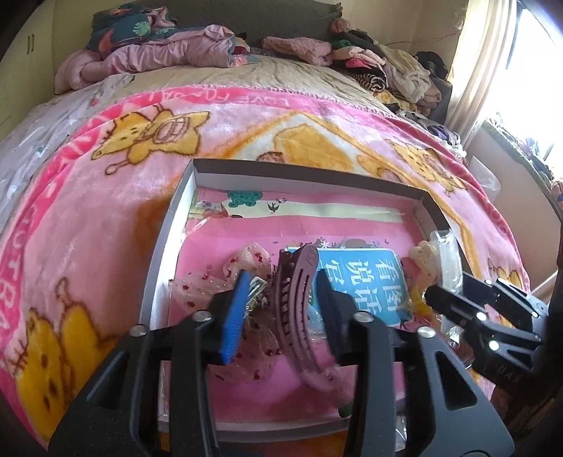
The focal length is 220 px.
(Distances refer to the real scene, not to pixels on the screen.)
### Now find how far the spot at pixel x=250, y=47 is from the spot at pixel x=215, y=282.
About 183.0 cm.

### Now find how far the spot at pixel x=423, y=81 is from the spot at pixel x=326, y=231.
About 176.2 cm.

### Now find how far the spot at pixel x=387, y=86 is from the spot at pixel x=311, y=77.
About 77.5 cm.

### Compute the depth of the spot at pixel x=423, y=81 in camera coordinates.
The depth is 111.2 cm.

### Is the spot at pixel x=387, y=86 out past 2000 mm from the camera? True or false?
False

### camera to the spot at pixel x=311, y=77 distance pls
Looks like 81.2 cm.

